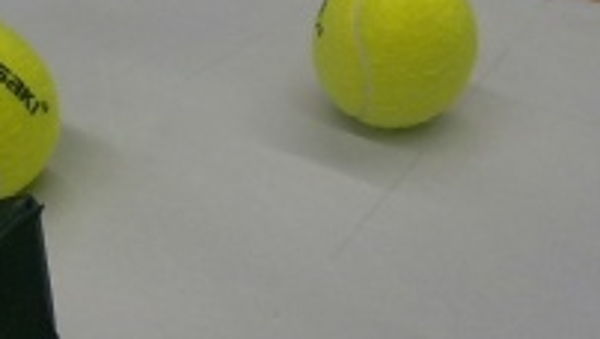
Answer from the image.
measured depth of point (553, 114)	28.6 cm
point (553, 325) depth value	18.7 cm
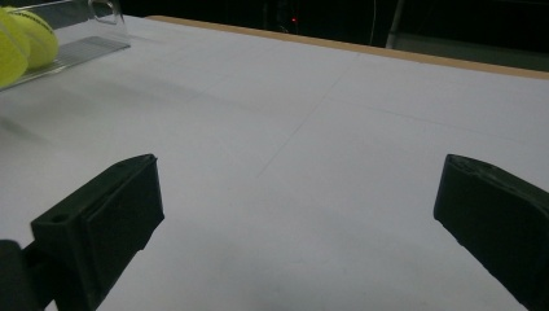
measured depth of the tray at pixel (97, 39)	37.7 cm
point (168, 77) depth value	33.1 cm
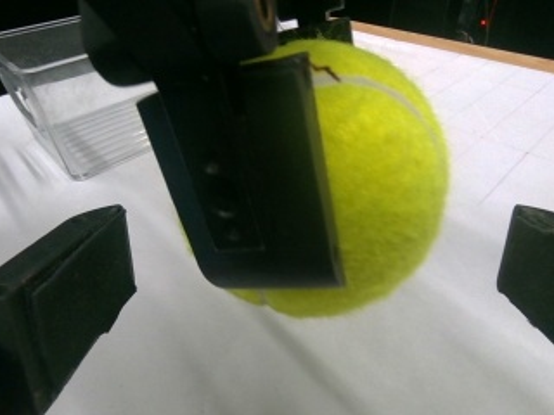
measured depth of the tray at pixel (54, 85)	20.5 cm
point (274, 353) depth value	14.6 cm
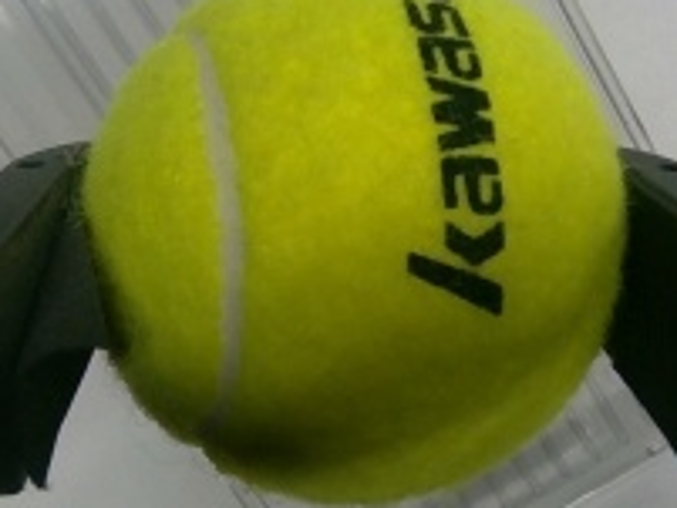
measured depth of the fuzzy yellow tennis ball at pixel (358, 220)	5.6 cm
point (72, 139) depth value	19.4 cm
